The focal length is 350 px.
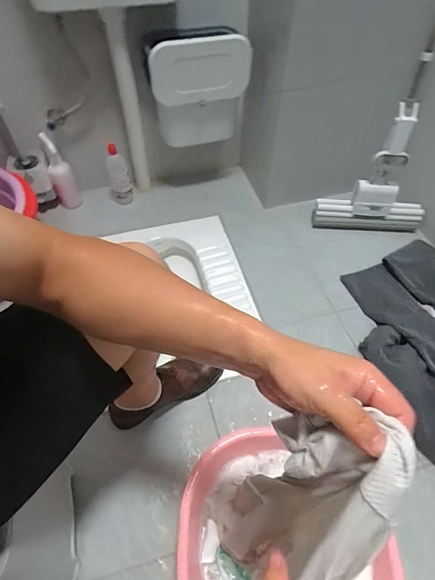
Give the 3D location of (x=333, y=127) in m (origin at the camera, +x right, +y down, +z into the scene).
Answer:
(0.409, -0.574, 1.228)

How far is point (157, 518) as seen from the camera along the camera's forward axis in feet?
2.220

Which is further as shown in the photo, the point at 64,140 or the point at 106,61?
the point at 64,140

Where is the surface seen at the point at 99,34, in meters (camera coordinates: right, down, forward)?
(-0.285, -0.617, 0.839)

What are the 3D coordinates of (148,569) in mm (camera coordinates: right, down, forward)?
(-125, 507, 632)

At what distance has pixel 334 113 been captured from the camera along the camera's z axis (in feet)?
3.754

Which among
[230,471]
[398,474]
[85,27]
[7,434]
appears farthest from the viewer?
[85,27]

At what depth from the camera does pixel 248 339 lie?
293mm

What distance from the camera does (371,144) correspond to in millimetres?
1251

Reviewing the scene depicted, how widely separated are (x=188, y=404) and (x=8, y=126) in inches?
35.57

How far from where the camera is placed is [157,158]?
1128mm

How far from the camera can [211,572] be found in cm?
58.2

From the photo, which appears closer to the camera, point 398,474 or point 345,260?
point 398,474

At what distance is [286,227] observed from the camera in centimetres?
116.0

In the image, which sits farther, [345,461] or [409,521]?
[409,521]

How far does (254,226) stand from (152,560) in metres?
0.936

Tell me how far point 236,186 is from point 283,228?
26.9 cm

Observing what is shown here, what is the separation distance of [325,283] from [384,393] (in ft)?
2.586

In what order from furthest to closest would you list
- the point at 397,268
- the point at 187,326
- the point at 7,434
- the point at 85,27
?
the point at 397,268 → the point at 85,27 → the point at 7,434 → the point at 187,326

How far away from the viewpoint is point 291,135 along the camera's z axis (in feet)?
4.360

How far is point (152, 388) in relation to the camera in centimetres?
65.7

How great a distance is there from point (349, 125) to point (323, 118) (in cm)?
9.6

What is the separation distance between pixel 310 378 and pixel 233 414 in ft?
1.994
